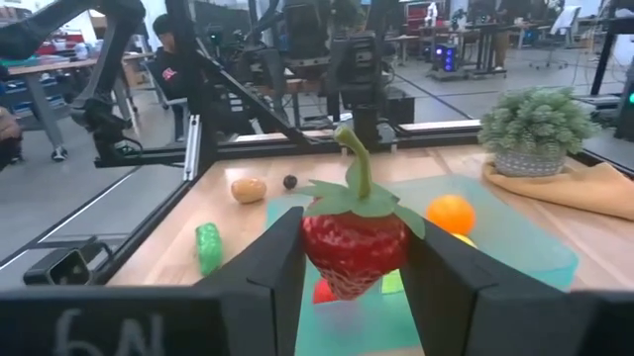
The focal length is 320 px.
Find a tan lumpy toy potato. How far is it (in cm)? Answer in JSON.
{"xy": [248, 187], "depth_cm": 51.9}
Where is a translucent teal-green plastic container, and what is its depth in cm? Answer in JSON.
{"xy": [360, 326], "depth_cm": 24.3}
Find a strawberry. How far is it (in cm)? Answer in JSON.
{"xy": [358, 225], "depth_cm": 8.1}
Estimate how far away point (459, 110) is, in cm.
356.2
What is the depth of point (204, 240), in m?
0.392
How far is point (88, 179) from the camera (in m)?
3.159
